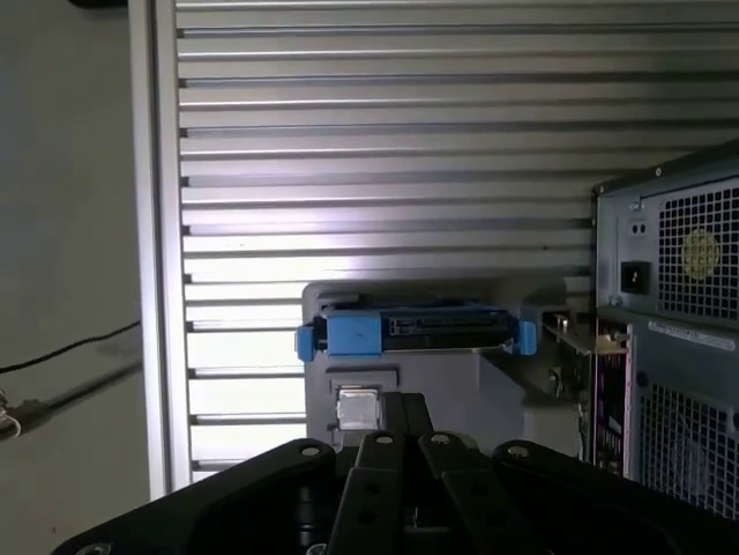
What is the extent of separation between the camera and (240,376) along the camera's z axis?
37.9cm

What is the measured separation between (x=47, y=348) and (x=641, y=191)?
54.46 inches

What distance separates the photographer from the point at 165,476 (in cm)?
38.1

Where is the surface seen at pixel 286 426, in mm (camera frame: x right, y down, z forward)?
(-70, 120, 381)

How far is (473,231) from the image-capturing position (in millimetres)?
374

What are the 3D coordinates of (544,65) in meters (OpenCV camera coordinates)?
(0.141, -0.176, 0.367)

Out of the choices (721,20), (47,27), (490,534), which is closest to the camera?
(490,534)

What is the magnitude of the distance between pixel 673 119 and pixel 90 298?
1.293 metres

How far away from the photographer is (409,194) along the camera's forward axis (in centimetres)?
37.2

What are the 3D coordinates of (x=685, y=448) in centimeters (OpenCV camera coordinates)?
(19.0, 9.9, 27.2)

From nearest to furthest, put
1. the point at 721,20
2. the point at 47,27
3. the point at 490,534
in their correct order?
the point at 490,534 < the point at 721,20 < the point at 47,27

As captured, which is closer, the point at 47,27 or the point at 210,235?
the point at 210,235

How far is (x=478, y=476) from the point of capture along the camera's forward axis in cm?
9.5

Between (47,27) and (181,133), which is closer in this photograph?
(181,133)

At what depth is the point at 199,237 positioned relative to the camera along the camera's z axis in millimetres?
373

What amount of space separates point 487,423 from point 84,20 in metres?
1.381

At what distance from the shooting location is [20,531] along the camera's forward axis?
1.226 m

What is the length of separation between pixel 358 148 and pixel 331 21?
103 mm

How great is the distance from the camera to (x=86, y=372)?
120.0cm

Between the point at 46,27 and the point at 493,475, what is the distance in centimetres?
152.6

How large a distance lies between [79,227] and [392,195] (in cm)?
112.6

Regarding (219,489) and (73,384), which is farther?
(73,384)

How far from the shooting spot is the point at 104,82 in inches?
45.86
